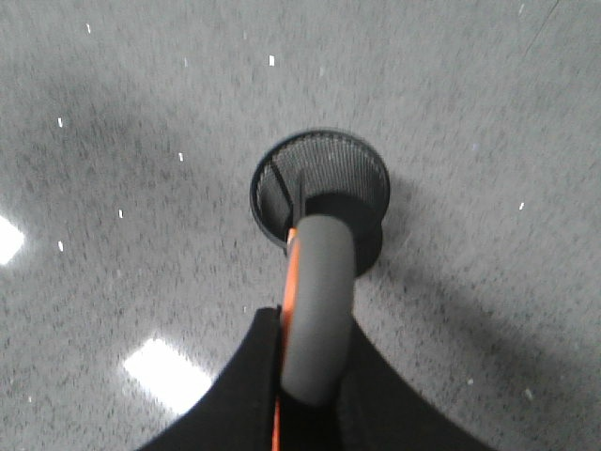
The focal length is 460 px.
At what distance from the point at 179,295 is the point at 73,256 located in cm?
10.6

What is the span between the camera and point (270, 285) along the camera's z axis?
1.200ft

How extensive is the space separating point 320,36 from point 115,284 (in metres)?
0.301

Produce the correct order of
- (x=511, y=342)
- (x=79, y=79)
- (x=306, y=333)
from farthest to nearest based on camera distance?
1. (x=79, y=79)
2. (x=511, y=342)
3. (x=306, y=333)

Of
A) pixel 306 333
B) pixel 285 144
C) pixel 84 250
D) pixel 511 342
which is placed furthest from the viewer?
pixel 84 250

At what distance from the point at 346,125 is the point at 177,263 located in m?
0.190

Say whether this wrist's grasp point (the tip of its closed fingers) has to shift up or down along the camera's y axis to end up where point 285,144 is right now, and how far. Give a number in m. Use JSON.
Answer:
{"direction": "up", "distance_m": 0.079}

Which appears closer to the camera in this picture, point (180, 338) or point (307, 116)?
point (180, 338)

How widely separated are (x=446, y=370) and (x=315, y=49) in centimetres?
31.2

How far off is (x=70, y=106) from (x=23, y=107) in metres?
0.052

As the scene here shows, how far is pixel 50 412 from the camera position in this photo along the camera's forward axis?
1.155 ft

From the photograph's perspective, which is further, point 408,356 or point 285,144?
point 408,356

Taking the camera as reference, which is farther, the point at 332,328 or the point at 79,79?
the point at 79,79

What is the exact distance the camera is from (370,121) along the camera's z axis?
41.1 cm

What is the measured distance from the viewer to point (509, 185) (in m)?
0.371

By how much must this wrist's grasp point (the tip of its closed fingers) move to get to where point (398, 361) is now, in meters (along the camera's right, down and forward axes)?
(0.067, 0.073, 0.216)

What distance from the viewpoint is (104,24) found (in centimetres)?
50.1

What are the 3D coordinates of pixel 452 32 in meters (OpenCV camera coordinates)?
(0.140, -0.173, 0.437)

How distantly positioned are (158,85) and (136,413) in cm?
29.9

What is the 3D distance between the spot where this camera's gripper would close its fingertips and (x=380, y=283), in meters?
0.247

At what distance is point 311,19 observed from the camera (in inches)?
18.41

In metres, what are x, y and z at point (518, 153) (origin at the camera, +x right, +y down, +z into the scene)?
(0.176, -0.051, 0.381)

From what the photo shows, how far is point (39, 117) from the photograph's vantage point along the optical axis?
1.517ft

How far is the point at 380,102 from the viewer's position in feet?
1.368

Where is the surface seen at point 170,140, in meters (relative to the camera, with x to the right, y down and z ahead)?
(-0.125, -0.070, 0.432)

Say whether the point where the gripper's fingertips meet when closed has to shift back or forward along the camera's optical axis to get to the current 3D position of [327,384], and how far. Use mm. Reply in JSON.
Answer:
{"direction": "back", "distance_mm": 38}

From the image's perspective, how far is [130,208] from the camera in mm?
411
